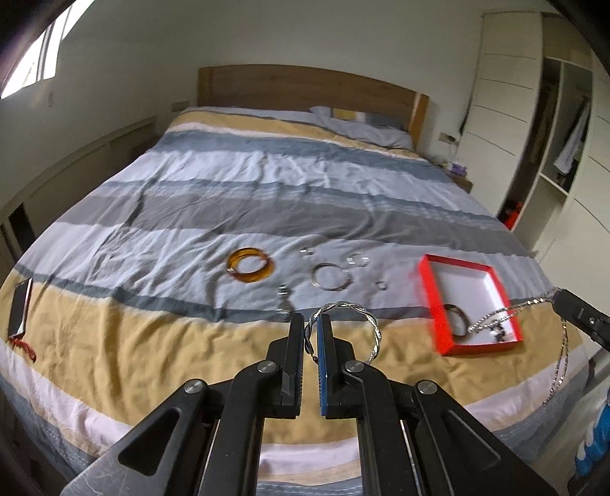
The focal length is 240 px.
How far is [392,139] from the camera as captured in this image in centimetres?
143.2

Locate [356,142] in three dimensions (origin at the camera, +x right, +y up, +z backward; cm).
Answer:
(29.3, 74.0, -133.3)

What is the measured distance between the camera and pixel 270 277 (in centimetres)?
38.6

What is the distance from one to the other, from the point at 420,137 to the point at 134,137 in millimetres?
2421

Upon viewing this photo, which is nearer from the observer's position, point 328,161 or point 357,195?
point 357,195

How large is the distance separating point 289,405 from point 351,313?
297mm

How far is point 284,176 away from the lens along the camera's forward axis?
2.368 feet

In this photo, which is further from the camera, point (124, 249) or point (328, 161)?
point (328, 161)

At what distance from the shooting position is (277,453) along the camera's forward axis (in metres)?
0.185

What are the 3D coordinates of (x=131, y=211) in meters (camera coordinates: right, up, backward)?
(-0.456, 0.125, -0.464)

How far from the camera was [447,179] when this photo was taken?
109.1 cm

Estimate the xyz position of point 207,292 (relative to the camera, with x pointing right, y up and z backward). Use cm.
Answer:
(-15.9, -5.0, -33.9)

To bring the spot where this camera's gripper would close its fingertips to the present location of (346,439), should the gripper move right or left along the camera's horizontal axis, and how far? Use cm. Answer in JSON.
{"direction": "right", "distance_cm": 4.2}

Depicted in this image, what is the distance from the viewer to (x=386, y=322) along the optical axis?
0.346m

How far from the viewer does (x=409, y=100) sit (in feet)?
4.830

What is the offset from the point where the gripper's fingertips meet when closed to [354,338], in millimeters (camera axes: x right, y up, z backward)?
(64, -77, -185)

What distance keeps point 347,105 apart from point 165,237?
169.9cm

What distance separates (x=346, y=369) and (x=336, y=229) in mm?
459

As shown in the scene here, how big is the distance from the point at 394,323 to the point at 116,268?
494mm

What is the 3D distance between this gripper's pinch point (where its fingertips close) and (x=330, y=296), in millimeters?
247

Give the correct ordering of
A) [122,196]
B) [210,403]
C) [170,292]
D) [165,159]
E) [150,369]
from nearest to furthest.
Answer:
[210,403], [150,369], [170,292], [122,196], [165,159]

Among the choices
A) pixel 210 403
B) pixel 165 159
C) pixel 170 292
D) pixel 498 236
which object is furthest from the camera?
pixel 165 159

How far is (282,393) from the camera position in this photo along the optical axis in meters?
0.070

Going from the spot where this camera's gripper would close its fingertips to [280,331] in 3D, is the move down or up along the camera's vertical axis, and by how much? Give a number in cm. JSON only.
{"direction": "down", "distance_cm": 6.4}

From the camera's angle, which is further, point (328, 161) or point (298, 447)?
point (328, 161)

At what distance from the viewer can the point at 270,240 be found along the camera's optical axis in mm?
458

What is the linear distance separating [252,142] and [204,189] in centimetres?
58.1
